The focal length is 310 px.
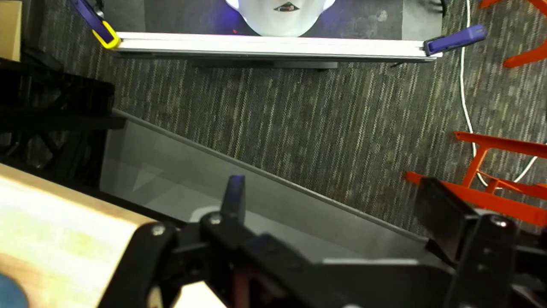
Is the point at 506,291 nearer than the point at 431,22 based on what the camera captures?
Yes

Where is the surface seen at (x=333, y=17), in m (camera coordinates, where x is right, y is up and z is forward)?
(0.104, 0.236, 0.540)

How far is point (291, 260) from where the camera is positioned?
0.086 meters

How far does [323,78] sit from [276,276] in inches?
51.07

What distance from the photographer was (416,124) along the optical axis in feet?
4.363

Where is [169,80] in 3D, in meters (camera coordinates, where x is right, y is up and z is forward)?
(-0.432, 0.307, 1.301)

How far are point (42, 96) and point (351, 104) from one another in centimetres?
117.8

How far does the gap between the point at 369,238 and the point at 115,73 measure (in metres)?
1.279

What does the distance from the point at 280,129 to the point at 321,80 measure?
0.269 metres

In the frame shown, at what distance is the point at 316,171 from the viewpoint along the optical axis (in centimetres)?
134.0

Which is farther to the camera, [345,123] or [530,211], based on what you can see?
[345,123]

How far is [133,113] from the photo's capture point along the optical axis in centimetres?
131.3

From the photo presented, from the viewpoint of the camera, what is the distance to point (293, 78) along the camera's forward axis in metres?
1.310

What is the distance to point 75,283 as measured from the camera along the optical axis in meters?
0.360

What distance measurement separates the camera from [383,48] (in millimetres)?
536

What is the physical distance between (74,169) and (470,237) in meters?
1.297

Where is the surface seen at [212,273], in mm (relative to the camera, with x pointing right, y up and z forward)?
(-22, -44, 114)

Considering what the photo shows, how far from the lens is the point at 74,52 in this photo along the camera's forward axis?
128.5 cm

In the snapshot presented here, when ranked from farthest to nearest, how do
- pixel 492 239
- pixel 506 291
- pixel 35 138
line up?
pixel 35 138 → pixel 492 239 → pixel 506 291

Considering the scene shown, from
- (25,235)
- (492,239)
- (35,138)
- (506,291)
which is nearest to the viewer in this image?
(506,291)

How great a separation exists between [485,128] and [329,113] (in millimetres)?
675

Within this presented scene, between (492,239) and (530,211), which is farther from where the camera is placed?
(530,211)

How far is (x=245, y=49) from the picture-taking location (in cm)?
52.3
